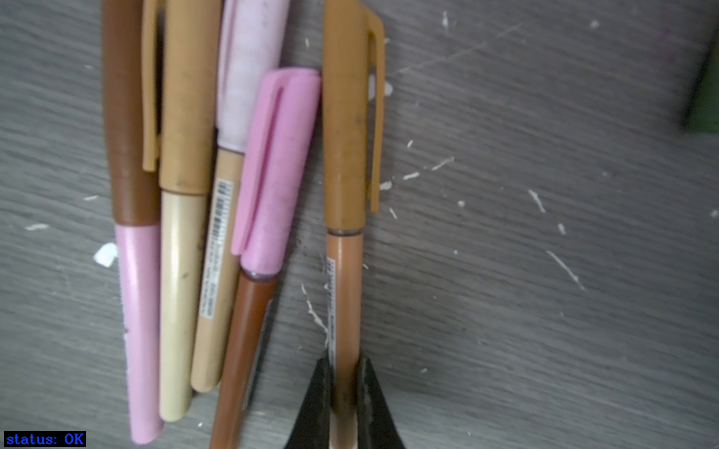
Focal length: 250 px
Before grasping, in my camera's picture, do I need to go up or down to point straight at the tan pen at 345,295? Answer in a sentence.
Go up to aim at the tan pen at 345,295.

